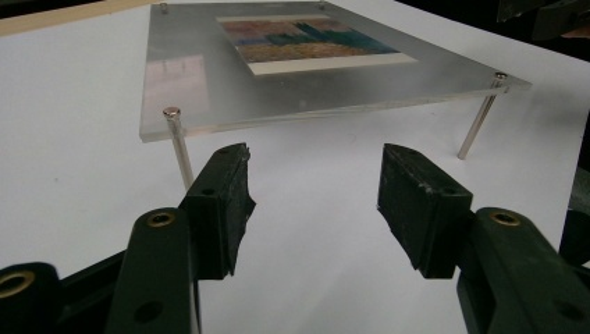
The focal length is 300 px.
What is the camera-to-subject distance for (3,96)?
243mm

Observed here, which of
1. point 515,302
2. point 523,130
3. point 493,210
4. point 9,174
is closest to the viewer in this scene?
point 515,302

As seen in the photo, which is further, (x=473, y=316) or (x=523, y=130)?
(x=523, y=130)

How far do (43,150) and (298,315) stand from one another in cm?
20.4

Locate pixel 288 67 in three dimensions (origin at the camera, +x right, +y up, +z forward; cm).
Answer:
(-0.4, 6.8, 20.4)

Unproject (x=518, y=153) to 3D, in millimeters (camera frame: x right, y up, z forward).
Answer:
(197, 12, 264)

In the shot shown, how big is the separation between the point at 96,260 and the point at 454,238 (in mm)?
171

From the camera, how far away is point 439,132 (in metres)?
0.272

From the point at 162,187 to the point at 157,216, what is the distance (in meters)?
0.137

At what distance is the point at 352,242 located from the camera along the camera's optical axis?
0.603ft

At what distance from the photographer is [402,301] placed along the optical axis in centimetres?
16.2

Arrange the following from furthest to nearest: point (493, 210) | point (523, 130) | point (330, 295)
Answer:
1. point (523, 130)
2. point (330, 295)
3. point (493, 210)

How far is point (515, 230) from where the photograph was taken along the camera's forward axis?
2.56 inches

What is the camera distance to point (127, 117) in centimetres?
24.2

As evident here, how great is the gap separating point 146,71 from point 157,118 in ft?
0.221

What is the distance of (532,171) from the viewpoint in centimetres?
24.9

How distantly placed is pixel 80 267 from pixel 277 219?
0.108 m

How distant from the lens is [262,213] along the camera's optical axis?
191mm

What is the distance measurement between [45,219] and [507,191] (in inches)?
12.31

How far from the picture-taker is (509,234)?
0.064 m

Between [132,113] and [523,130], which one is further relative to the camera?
[523,130]

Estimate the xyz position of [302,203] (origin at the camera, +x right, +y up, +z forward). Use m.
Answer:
(0.005, -0.024, 0.200)

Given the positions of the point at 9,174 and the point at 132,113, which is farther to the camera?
the point at 132,113
